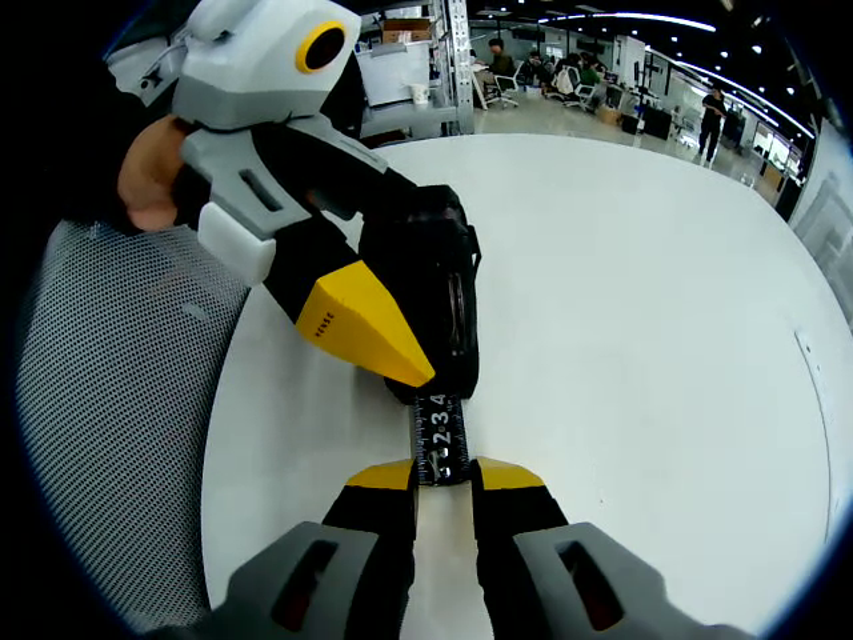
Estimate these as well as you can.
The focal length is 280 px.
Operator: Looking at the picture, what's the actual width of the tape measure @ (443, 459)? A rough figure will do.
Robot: Approximately 2 cm
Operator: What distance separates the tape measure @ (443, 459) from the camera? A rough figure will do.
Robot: Approximately 11 cm
